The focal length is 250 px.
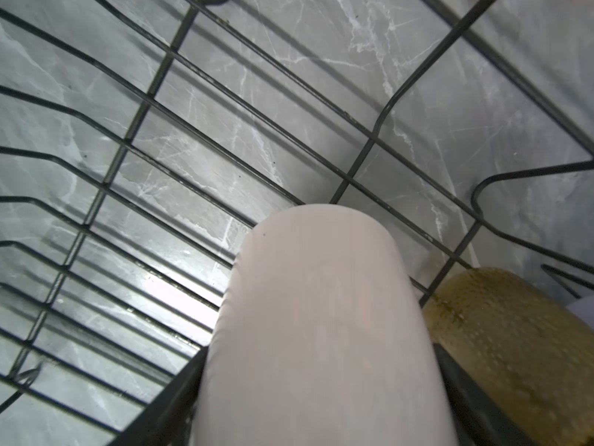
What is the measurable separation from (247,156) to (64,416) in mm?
218

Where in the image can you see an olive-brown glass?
(524, 348)

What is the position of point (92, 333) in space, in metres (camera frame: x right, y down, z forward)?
(-0.137, 0.070, 0.185)

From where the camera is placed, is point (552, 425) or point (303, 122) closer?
point (552, 425)

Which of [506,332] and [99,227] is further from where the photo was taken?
[99,227]

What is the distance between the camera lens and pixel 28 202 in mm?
167

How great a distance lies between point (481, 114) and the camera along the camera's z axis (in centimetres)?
15.1

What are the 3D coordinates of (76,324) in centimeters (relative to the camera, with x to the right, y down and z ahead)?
(-14.6, 6.3, 18.4)

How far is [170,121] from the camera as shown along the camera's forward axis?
156mm

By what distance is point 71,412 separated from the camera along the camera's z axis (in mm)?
197

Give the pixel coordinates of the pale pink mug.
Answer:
(323, 301)

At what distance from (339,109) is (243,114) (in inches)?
2.34

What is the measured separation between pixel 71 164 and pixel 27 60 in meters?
0.06

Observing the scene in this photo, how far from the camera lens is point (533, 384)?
8.4 centimetres

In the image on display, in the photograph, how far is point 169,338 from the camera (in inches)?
7.29

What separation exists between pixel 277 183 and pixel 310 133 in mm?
36

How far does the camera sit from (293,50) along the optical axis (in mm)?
147

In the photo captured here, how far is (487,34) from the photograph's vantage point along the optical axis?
0.14 metres

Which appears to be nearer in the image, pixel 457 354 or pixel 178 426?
pixel 178 426
